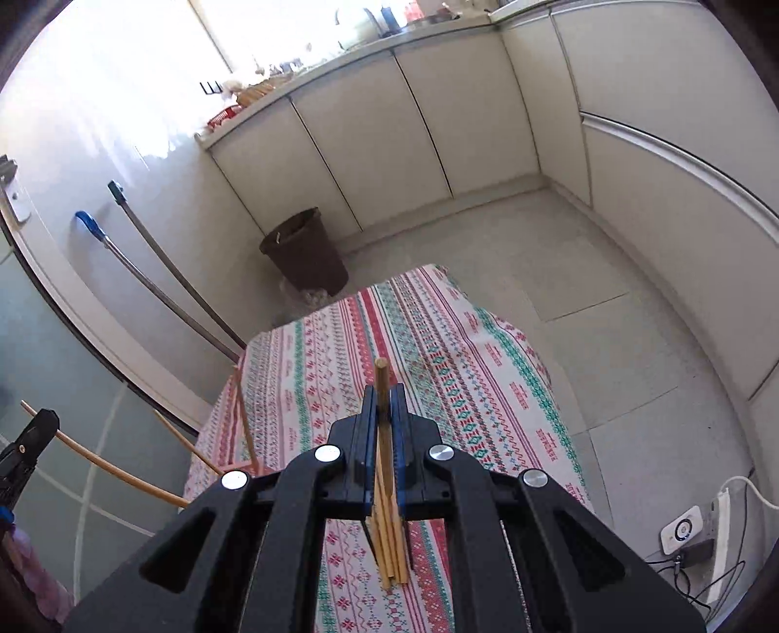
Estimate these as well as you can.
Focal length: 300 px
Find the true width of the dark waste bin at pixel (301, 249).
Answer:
211 millimeters
